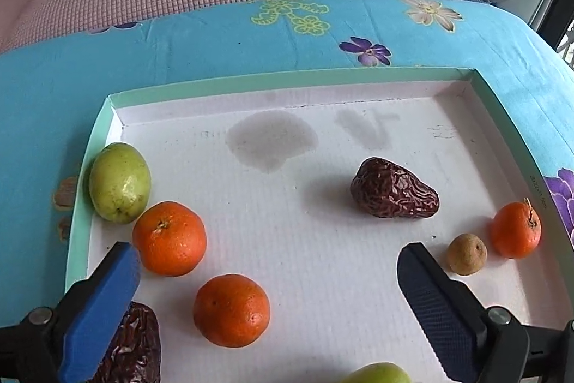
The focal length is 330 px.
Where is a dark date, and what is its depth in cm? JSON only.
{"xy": [393, 188], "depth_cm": 17.1}
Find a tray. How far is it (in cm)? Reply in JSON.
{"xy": [295, 81], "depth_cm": 23.0}
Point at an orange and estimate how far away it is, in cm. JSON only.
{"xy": [170, 238], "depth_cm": 15.3}
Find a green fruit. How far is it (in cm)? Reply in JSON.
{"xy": [119, 181], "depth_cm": 16.7}
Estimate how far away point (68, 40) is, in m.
0.30
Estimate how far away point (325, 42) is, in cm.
29.6
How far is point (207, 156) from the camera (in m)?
0.22
